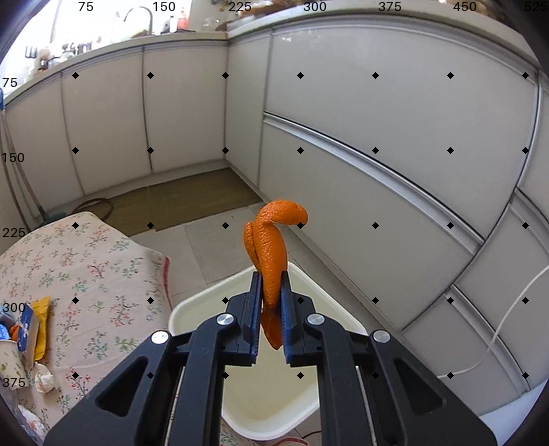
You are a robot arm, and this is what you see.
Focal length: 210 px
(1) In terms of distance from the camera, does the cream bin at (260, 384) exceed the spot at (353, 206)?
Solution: no
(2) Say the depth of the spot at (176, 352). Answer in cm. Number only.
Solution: 6.2
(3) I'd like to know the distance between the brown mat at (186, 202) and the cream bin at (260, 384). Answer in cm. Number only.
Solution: 80.2
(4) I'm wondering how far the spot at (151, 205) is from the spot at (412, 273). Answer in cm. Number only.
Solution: 101.4
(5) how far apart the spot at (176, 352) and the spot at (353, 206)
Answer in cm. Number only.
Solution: 48.0
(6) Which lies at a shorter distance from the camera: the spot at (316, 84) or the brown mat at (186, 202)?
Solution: spot at (316, 84)
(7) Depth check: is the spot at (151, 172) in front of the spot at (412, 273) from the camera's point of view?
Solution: no
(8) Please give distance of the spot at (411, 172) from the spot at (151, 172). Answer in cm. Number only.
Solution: 107.3
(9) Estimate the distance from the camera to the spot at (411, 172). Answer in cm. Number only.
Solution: 31.8
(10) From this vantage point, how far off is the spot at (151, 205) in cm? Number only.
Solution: 87.1
